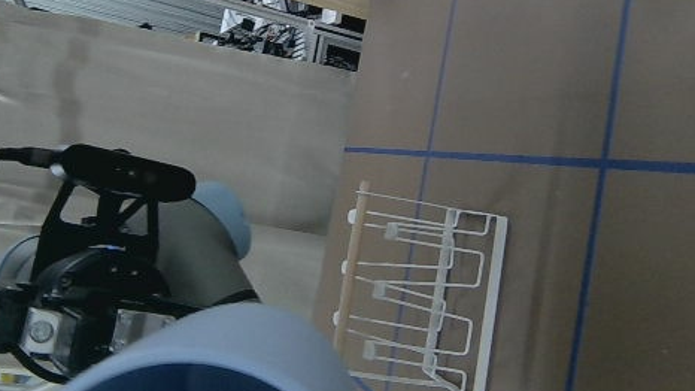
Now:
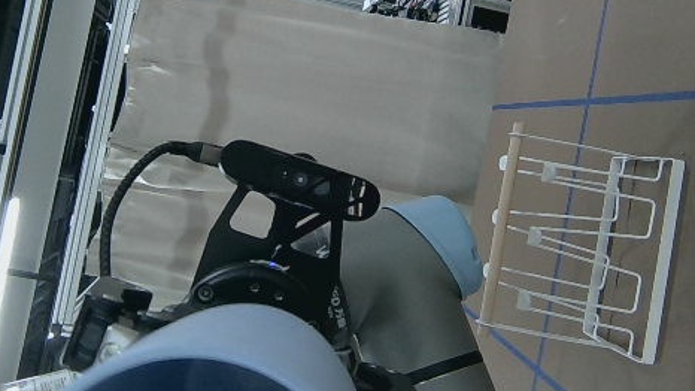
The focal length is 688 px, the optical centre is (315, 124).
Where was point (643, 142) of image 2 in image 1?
[473, 197]
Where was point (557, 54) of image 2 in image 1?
[401, 105]
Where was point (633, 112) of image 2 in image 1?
[465, 168]
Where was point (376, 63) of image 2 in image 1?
[233, 97]
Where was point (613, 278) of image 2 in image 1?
[448, 322]
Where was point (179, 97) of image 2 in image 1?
[26, 130]
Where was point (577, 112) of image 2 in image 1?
[419, 163]
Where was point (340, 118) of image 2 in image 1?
[196, 152]
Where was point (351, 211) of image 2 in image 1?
moved
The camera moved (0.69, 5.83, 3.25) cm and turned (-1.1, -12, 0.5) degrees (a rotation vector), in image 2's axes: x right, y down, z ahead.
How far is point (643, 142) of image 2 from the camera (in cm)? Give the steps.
Match in image 1: (473, 197)
Lens distortion: small
Corrected for the turn = (473, 197) rotated by (1.1, 12, -0.5) degrees = (635, 186)
Parallax in y = 186 - 142 = 44 px
Pixels from centre = 186 - 124 = 62 px
Depth = (focal length · move down - pixels from centre · move ahead) / parallax = (688 · 5.83 - 62 · 3.25) / 44 = (4011.04 - 201.5) / 44 = 3809.54 / 44 = 86.6 cm
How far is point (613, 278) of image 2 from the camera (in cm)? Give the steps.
Match in image 1: (448, 322)
Lens distortion: small
Corrected for the turn = (448, 322) rotated by (1.1, 12, -0.5) degrees = (607, 318)
Parallax in y = 318 - 278 = 40 px
Pixels from centre = 318 - 124 = 194 px
Depth = (focal length · move down - pixels from centre · move ahead) / parallax = (688 · 5.83 - 194 · 3.25) / 40 = (4011.04 - 630.5) / 40 = 3380.54 / 40 = 84.5 cm
